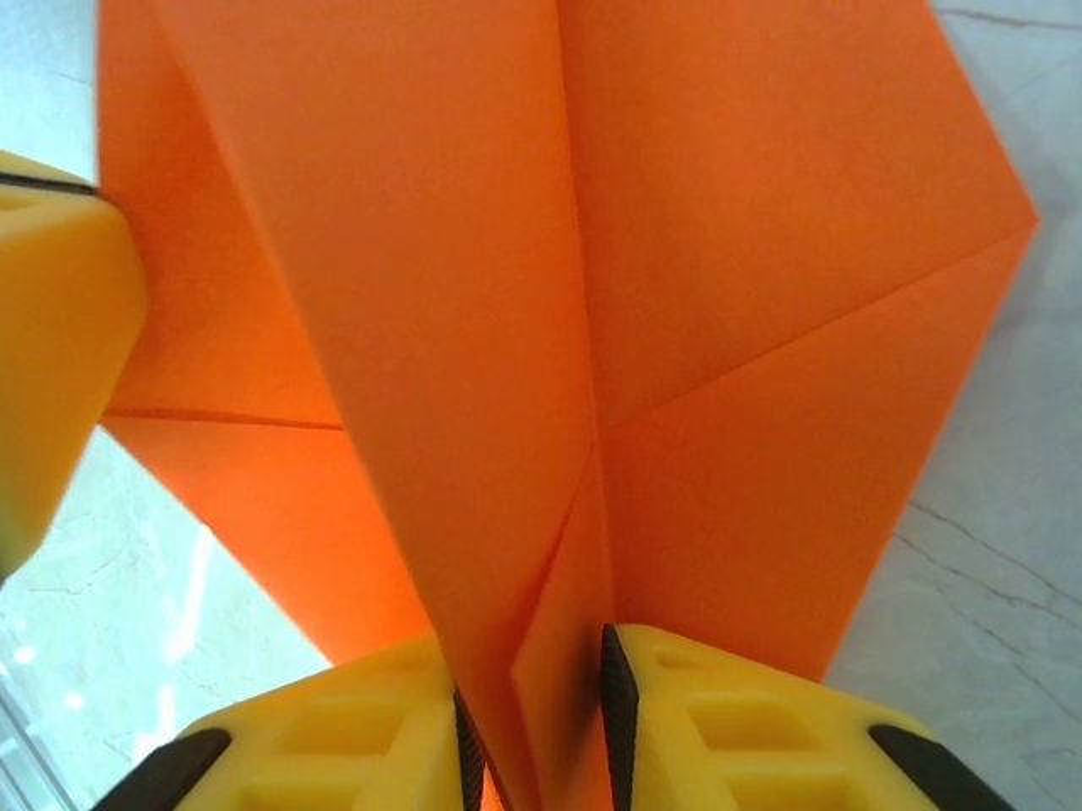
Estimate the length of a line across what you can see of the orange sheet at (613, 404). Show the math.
True span: about 10.7 cm
Endpoints: (115, 404), (949, 404)
Apparent span = 949 - 115 = 834 px
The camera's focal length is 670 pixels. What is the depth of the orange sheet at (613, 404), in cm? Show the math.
Distance = focal length * true span / apparent span = 670 * 10.7 / 834 = 8.6 cm
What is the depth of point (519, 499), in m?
0.07
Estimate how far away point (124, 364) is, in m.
0.08
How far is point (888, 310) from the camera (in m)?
0.07
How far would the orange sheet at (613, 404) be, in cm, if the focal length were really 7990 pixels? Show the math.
Distance = focal length * true span / apparent span = 7990 * 10.7 / 834 = 102.5 cm
